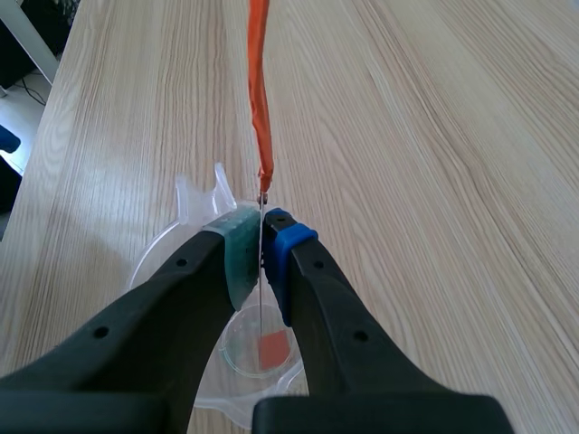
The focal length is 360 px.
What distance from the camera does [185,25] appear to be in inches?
17.80

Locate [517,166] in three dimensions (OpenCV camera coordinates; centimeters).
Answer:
(18.2, -3.9, 28.6)

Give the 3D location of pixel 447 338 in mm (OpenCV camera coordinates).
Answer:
(94, 77, 218)

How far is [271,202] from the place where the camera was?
28.6cm

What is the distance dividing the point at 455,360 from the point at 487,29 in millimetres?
368

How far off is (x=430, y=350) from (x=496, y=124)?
0.705 ft

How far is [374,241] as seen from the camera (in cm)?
26.0

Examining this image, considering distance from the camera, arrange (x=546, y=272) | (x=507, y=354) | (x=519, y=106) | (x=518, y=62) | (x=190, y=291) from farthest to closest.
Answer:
1. (x=518, y=62)
2. (x=519, y=106)
3. (x=546, y=272)
4. (x=507, y=354)
5. (x=190, y=291)

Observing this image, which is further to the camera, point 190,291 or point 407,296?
point 407,296

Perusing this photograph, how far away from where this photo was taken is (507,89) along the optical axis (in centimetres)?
33.7

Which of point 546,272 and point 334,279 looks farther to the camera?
point 546,272

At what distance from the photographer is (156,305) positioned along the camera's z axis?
0.071m

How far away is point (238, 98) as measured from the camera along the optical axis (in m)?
0.362

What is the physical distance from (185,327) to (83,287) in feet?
0.729

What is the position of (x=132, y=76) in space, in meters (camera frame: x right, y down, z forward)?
(-0.186, -0.159, 0.401)

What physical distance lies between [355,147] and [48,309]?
271mm

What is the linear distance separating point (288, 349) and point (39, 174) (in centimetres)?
28.5

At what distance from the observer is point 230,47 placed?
0.415 meters

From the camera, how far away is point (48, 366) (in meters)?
0.053

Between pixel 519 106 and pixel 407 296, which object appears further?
pixel 519 106

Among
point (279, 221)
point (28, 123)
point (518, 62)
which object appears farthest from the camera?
point (28, 123)

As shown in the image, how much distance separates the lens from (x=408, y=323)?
0.226 meters
